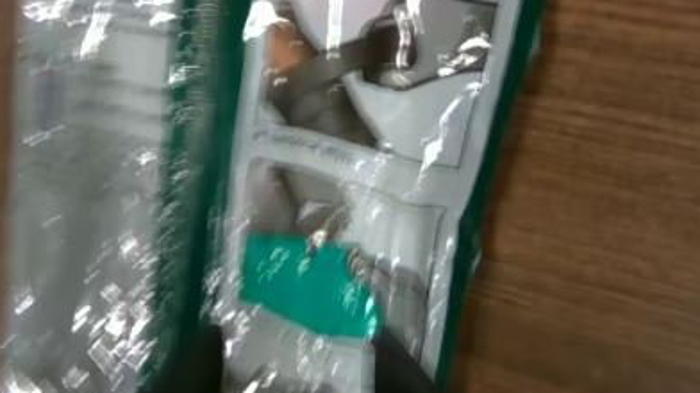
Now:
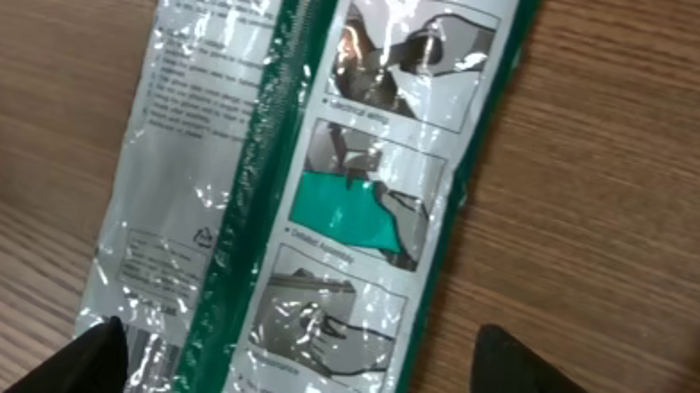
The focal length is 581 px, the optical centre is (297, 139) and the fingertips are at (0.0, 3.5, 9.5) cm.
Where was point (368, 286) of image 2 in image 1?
out of view
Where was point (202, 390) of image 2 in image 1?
out of view
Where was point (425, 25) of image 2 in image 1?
[389, 9]
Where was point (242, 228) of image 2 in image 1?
[178, 316]
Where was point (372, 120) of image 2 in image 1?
[331, 156]
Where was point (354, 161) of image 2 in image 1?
[313, 217]
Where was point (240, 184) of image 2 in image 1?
[164, 260]
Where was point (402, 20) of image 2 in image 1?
[352, 4]
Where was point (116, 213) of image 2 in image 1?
[21, 303]
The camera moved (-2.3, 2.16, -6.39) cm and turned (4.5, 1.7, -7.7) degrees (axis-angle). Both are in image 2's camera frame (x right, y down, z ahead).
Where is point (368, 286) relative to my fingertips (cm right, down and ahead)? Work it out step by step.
Match in image 1: out of view, so can't triangulate
Depth by eye ≈ 19.3 cm
Right of the camera = (x - centre x) × depth / focal length = (368 - 297) × 19.3 / 581 = 2.4 cm
Down from the camera = (y - centre y) × depth / focal length = (286 - 139) × 19.3 / 581 = 4.9 cm
From the fingertips = (right, down, depth) - fingertips = (2.4, 4.9, 19.3) - (0.0, 3.5, 9.5) = (2.4, 1.4, 9.8) cm
Between the fingers? no
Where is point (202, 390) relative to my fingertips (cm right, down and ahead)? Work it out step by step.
Match in image 1: out of view, so can't triangulate
Depth by eye ≈ 21.8 cm
Right of the camera = (x - centre x) × depth / focal length = (202 - 297) × 21.8 / 581 = -3.6 cm
Down from the camera = (y - centre y) × depth / focal length = (390 - 139) × 21.8 / 581 = 9.4 cm
From the fingertips = (right, down, depth) - fingertips = (-3.6, 9.4, 21.8) - (0.0, 3.5, 9.5) = (-3.6, 5.9, 12.3) cm
Between the fingers? no
